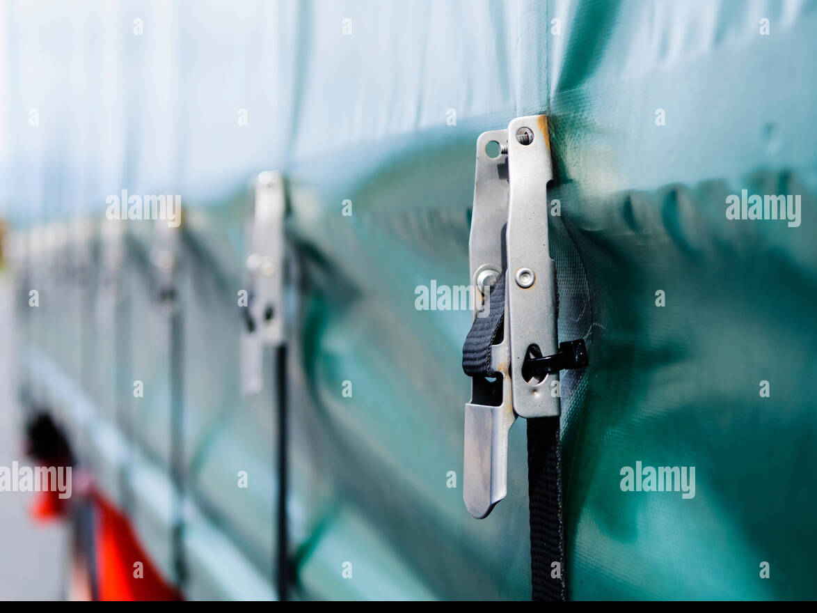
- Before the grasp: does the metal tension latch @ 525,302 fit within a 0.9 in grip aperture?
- No.
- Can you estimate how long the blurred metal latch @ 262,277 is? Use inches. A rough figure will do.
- 6 in.
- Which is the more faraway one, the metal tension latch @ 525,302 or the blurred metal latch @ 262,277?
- The blurred metal latch.
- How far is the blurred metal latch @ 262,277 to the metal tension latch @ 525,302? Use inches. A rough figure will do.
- 12 in.
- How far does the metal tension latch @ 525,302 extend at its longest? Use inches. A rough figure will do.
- 7 in.
